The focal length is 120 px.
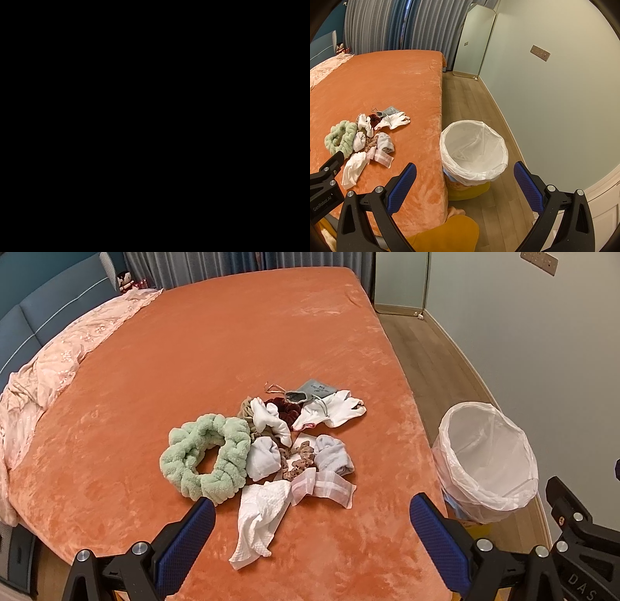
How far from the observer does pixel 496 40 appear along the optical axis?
1.445 metres

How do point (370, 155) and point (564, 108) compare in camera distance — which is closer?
point (370, 155)

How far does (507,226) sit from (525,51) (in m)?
1.617

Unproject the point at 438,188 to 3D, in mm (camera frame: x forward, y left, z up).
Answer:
(320, 81, -172)

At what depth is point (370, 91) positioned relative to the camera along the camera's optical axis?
1.677 ft

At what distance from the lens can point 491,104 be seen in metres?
1.624

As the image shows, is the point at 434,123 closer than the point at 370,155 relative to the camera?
No

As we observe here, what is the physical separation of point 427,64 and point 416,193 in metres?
0.985

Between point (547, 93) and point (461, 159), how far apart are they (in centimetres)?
83.7

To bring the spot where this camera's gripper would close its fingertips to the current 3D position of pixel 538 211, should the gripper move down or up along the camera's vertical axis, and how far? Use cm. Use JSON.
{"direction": "down", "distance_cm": 1.9}

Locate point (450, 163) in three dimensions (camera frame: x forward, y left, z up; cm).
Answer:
(34.0, 4.4, -9.6)

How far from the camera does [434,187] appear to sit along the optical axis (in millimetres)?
316

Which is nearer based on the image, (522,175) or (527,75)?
(522,175)

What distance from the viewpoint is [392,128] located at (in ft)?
1.275

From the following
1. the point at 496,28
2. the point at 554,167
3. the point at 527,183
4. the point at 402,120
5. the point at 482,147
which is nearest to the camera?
the point at 527,183

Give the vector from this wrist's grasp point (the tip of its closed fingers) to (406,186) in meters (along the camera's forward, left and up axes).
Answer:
(-0.044, 0.052, -0.012)

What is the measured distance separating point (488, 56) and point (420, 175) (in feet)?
6.717

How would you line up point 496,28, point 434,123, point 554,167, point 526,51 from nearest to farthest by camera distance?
point 434,123 → point 554,167 → point 526,51 → point 496,28

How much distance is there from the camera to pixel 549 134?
773 mm

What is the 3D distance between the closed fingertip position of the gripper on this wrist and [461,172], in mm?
217

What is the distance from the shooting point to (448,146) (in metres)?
0.520

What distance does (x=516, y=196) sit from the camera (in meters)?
0.836

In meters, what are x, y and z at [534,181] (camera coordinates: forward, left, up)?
(0.077, -0.054, -0.040)

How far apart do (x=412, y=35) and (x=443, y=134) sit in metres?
1.960

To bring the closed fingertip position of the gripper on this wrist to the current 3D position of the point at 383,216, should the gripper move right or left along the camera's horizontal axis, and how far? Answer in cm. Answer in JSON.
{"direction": "left", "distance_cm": 4.8}

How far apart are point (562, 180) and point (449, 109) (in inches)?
50.58

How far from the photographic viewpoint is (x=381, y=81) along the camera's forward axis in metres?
0.595
